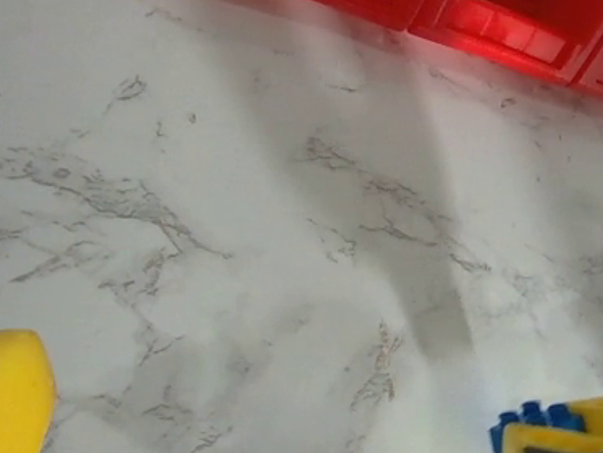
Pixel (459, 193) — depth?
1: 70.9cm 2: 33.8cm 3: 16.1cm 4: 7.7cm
2
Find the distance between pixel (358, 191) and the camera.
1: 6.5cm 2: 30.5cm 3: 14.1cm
2
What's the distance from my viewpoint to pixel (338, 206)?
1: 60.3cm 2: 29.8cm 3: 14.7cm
2
